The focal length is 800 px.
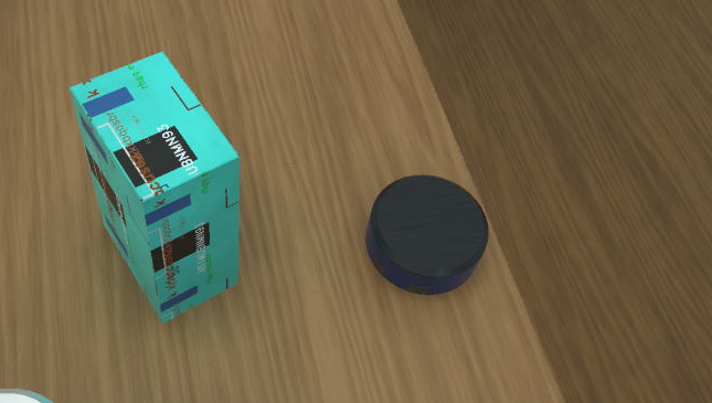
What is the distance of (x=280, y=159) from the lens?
0.622 m

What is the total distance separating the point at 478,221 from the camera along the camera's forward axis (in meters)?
0.572

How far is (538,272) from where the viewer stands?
1362 millimetres

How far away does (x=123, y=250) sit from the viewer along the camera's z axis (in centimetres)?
54.3

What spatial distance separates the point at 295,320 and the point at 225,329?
0.048 m

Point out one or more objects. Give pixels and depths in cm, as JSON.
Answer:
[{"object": "can", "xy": [426, 234], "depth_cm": 56.0}, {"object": "box", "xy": [162, 182], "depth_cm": 41.8}]

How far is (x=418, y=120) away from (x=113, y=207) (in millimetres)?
271

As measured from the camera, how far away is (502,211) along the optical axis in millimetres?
1421

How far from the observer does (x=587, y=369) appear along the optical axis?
1.276 metres

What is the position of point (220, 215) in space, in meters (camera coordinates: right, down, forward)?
(-0.080, 0.008, 0.471)

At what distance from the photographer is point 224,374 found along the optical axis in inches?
20.57

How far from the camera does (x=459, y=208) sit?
57.6 centimetres

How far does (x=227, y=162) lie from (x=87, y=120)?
84 mm

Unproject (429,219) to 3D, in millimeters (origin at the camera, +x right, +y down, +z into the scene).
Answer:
(52, 12, 568)
